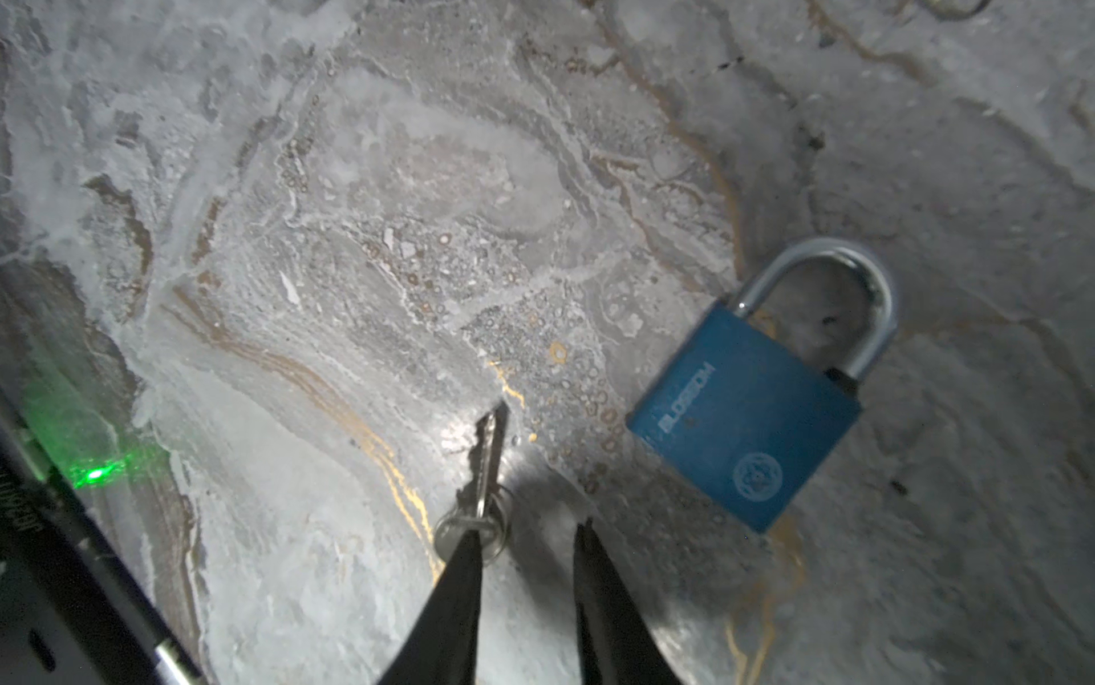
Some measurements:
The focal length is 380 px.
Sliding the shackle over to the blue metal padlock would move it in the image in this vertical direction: down.
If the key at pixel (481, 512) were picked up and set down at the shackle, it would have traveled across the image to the right.
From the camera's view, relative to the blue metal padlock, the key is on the left.
